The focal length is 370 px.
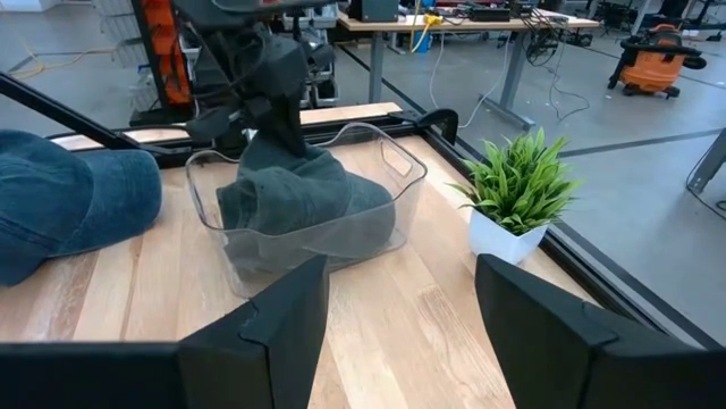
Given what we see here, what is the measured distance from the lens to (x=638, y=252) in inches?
68.68

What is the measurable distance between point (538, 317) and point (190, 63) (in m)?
2.390

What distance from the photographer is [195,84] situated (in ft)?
1.844

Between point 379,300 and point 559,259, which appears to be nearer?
point 379,300

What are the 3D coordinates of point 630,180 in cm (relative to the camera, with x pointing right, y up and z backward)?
(167.3, 16.3, -228.4)

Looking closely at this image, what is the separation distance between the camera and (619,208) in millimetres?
2039

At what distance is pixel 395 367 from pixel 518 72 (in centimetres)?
300.1

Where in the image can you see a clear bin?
(390,170)

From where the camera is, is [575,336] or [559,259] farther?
[559,259]

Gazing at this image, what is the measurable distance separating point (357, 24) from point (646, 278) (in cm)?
193.1

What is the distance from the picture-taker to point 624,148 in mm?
2626

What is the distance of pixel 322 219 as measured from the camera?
38.6 cm

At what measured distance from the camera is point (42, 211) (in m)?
0.400

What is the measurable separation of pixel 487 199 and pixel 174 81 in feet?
8.246

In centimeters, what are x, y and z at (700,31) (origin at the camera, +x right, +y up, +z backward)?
(427.3, 222.1, -462.4)

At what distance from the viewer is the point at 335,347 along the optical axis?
36.0 centimetres

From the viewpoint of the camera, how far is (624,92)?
140.93 inches

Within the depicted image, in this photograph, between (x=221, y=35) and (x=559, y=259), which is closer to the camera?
(x=221, y=35)
